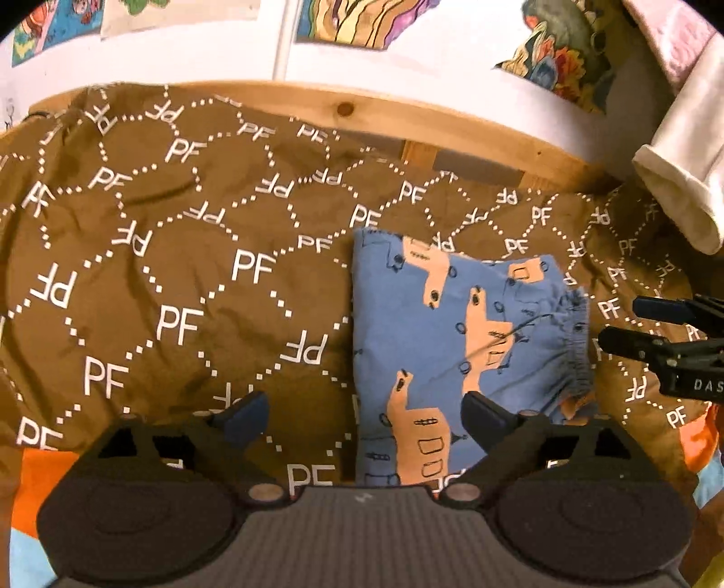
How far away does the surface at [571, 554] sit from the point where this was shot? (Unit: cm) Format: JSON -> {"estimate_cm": 3.6}
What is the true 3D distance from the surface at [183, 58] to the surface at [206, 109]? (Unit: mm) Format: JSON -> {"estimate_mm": 184}
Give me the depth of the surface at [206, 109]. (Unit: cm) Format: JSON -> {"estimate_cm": 27.2}
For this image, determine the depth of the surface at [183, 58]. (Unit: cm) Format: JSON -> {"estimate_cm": 32.1}
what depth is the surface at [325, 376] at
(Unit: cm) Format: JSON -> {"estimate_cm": 25.4}
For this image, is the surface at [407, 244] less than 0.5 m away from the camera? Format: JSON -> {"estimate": true}
